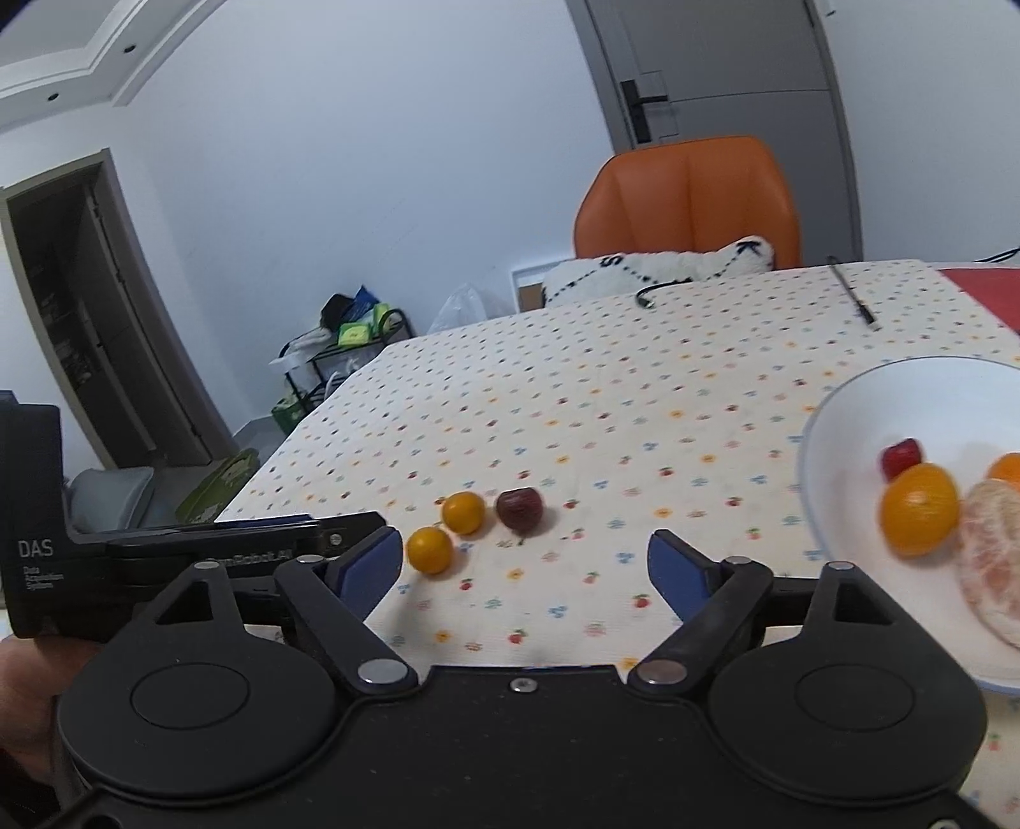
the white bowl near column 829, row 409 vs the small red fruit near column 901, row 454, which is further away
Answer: From the camera's viewpoint, the farther of the white bowl near column 829, row 409 and the small red fruit near column 901, row 454 is the white bowl.
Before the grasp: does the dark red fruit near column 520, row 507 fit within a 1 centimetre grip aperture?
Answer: no
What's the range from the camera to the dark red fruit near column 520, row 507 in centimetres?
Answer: The depth of the dark red fruit near column 520, row 507 is 24 centimetres.
